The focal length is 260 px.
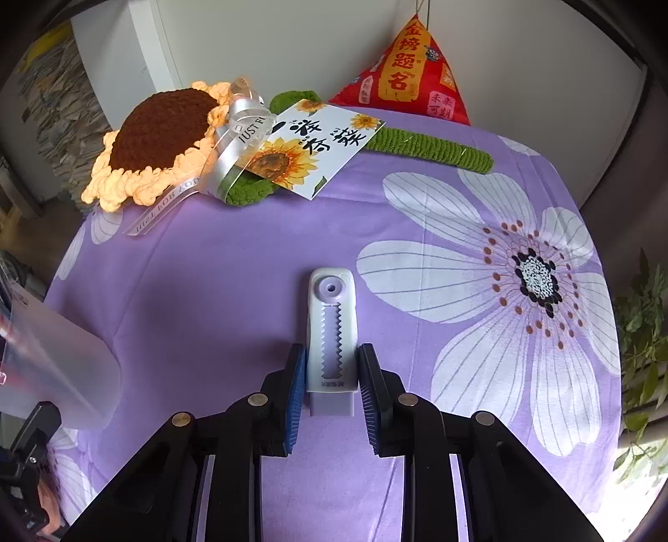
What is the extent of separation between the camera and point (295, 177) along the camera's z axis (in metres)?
0.163

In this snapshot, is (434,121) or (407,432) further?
(434,121)

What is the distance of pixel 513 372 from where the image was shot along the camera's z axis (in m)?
0.118

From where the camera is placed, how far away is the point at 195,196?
0.194 m

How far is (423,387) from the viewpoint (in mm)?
121

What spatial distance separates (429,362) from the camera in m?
0.127

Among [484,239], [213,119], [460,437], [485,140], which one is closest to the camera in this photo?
[460,437]

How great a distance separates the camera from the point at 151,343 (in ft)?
0.446

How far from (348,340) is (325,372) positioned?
1.9 centimetres

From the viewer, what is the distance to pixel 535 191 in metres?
0.188

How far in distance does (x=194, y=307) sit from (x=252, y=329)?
1.76 inches

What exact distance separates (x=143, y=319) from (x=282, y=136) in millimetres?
176

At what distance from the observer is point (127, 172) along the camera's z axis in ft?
0.529

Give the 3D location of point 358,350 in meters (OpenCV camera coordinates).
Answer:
(0.013, 0.032, 0.121)

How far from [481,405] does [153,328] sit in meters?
0.206

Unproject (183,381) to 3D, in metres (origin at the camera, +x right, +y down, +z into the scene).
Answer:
(-0.086, 0.056, 0.125)

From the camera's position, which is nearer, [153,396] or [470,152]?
[153,396]

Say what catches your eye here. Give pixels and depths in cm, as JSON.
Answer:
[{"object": "white-and-lilac retractable eraser", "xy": [331, 329], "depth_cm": 12.5}]
